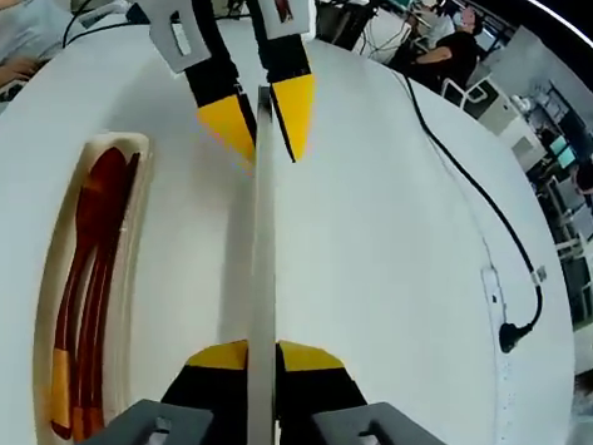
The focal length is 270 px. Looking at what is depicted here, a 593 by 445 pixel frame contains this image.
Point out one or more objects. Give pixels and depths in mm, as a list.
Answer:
- white table (395,298): 192 mm
- lid (262,248): 95 mm

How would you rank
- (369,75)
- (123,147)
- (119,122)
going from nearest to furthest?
(123,147)
(119,122)
(369,75)

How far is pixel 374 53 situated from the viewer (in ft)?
4.849

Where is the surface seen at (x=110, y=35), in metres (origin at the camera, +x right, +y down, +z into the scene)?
(-0.260, -0.277, 0.240)

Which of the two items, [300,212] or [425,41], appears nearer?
[300,212]

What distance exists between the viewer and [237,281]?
0.509ft

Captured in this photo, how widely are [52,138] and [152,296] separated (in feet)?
0.559

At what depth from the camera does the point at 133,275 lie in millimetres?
131

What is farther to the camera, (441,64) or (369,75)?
(441,64)

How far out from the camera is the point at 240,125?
0.406 feet

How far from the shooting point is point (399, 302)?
191 mm

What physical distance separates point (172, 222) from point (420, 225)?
22.3 centimetres

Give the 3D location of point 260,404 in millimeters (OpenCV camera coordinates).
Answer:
(-9, 53, 63)

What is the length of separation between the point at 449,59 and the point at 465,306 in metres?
2.020

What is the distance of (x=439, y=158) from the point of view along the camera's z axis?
1.115ft

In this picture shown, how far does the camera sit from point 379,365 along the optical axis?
160 millimetres

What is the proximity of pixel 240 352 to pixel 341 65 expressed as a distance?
0.433 m

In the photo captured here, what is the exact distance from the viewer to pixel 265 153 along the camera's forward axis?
119 mm
